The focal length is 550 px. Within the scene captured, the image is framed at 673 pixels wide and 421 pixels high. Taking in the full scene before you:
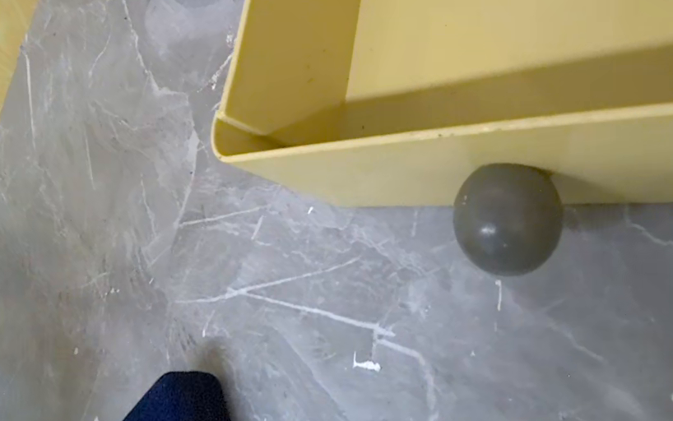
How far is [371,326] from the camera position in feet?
0.674

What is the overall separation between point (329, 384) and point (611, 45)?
0.483 feet

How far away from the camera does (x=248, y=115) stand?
20.4 centimetres

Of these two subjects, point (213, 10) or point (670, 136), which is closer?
point (670, 136)

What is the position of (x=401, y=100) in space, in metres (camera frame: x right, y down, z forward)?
(0.027, -0.041, 0.217)

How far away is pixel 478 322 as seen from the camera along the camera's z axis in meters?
0.176

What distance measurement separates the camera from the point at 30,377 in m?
0.379

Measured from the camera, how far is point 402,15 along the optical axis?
0.229 m

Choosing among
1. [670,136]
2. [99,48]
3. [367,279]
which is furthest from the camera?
[99,48]

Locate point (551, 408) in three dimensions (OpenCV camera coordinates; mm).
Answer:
(63, 53, 154)

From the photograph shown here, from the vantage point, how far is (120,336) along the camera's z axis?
12.58 inches

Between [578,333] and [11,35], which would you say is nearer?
[578,333]

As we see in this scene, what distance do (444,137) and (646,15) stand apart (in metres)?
0.083

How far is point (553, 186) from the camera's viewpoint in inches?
5.45

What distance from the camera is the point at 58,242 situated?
0.407 metres

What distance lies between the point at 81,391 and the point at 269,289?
15.5cm

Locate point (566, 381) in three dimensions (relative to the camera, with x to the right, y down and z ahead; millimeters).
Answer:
(66, 45, 153)

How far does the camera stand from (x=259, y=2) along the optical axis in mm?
208

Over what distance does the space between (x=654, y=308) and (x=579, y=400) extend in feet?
0.103

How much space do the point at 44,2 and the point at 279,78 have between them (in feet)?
1.526

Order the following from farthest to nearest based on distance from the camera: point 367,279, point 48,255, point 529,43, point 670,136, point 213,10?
point 48,255
point 213,10
point 367,279
point 529,43
point 670,136

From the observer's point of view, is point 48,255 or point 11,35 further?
point 11,35

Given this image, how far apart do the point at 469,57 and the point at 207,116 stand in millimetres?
171
